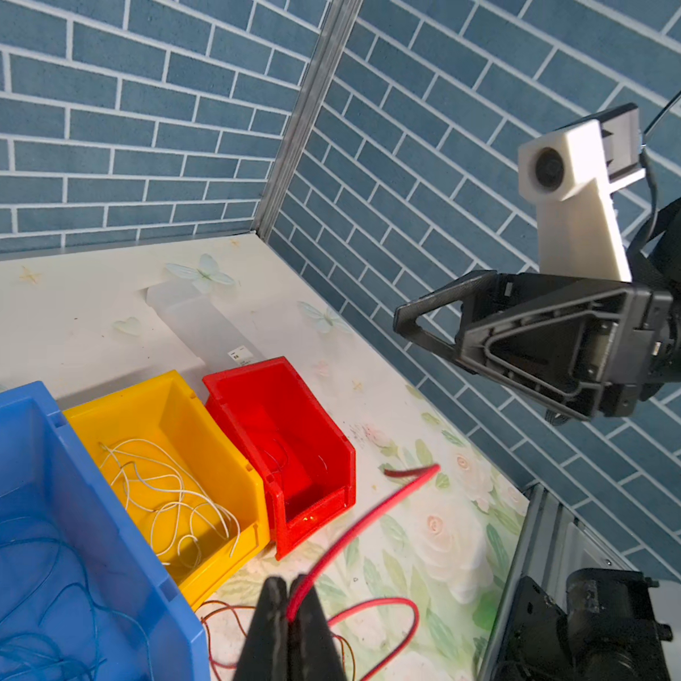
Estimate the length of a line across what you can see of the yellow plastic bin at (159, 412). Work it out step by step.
True span ~ 17.9 cm
Edge pixels: (123, 390), (242, 566)
Span in pixels = sqrt((242 - 123)**2 + (566 - 390)**2) = 212 px
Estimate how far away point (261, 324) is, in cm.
61.9
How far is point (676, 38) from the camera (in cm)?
41.7
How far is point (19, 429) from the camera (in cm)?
28.2
